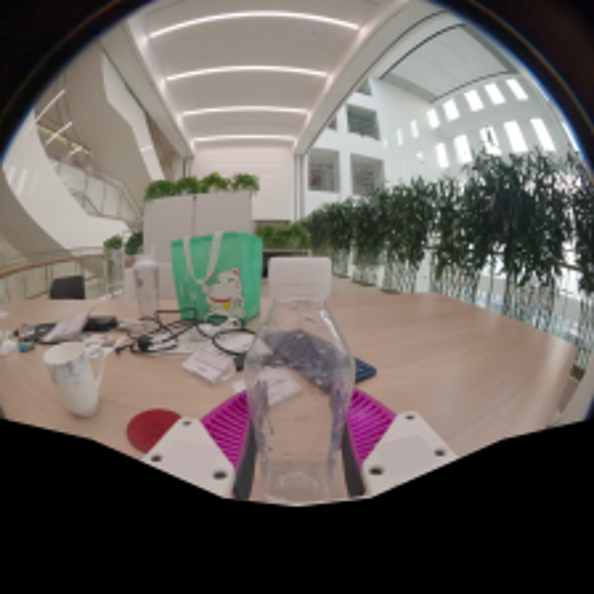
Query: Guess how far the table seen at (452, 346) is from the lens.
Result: 476 millimeters.
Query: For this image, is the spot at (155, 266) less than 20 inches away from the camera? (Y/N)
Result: N.
